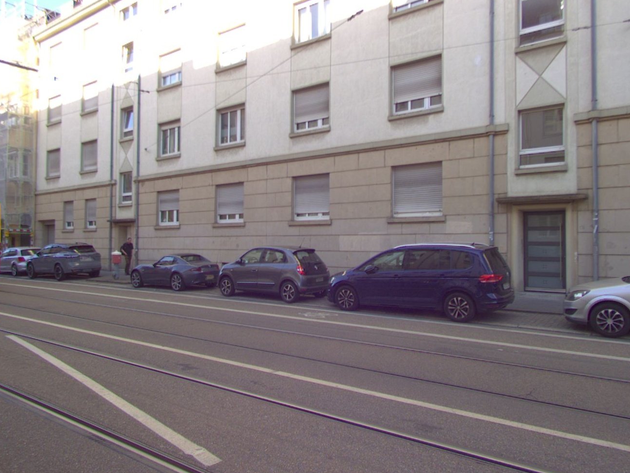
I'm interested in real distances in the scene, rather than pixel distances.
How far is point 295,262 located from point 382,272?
9.41 ft

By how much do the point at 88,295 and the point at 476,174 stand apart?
12.1m

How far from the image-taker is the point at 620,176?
1228 centimetres

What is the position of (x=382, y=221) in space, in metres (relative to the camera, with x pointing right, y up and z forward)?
(2.18, 0.48, 15.98)

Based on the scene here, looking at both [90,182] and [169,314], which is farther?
[90,182]

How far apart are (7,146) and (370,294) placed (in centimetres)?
2736

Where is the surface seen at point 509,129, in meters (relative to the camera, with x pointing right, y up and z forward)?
(5.41, 2.90, 13.76)

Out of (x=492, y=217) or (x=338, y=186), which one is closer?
(x=492, y=217)

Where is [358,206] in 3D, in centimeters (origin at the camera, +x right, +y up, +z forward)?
(144, 98, 1650)

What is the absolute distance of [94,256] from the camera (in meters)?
21.4

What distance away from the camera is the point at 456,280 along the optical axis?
10.5 metres

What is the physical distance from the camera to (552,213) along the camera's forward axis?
13.5 meters

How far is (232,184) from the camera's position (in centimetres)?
2020

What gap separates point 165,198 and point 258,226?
6.31 metres

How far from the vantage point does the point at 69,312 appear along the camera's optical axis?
10.7 metres

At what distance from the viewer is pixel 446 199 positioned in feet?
48.4

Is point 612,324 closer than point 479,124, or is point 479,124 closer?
point 612,324

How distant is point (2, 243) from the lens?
1612 centimetres

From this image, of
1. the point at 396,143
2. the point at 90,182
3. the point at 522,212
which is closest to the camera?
the point at 522,212

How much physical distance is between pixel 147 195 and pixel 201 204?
399cm

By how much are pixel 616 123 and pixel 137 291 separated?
15447 mm

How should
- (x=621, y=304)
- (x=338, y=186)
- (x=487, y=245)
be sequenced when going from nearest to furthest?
(x=621, y=304) < (x=487, y=245) < (x=338, y=186)

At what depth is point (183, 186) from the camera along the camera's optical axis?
2183 centimetres
